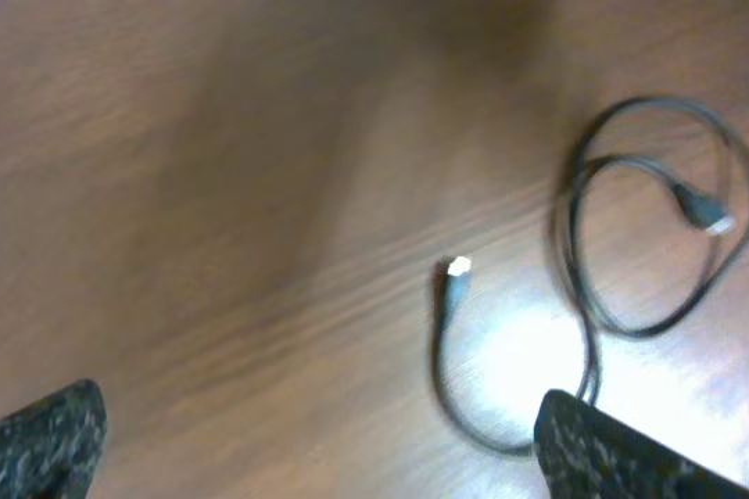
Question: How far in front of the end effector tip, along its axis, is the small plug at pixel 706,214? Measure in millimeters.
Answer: 284 millimeters

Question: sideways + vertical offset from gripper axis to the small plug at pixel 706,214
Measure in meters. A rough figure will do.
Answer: 0.32 meters to the right; 0.07 meters down

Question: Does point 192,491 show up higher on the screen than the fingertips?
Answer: no

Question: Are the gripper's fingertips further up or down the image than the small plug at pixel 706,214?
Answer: down

